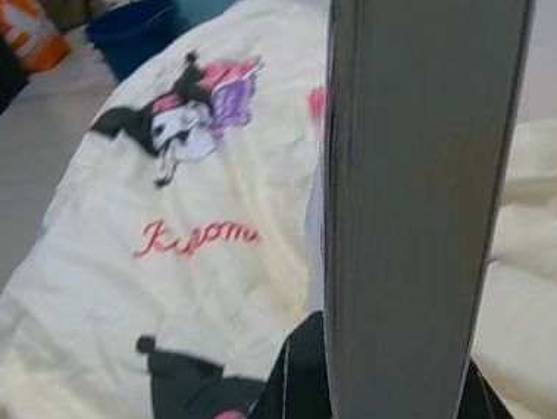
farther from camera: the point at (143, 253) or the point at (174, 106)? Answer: point at (174, 106)
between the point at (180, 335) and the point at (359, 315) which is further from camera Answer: point at (180, 335)
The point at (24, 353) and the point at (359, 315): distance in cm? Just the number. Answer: 55.2
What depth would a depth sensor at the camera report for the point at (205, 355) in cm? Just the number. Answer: 46.8
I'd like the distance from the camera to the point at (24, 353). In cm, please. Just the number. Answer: 54.5
